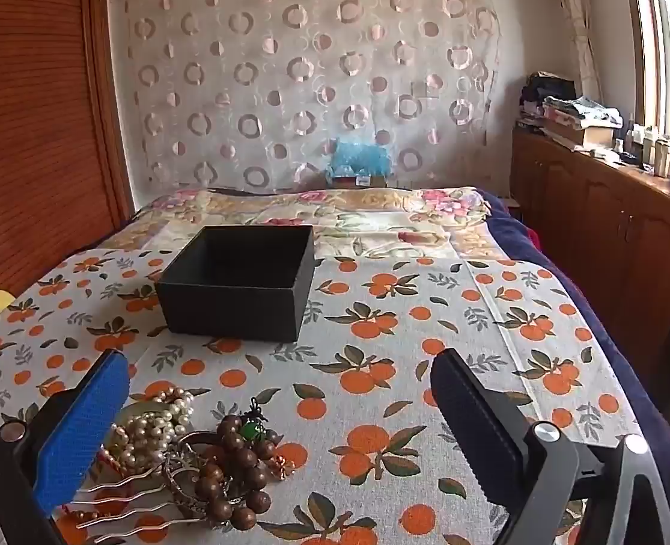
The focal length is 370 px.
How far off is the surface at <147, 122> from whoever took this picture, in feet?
6.6 ft
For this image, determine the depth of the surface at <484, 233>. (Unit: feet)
4.0 ft
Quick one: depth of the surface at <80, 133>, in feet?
3.4 ft
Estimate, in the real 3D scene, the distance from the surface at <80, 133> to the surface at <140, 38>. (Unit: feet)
4.0 ft
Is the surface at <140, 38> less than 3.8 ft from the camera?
No
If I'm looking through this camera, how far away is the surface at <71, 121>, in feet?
3.2 ft
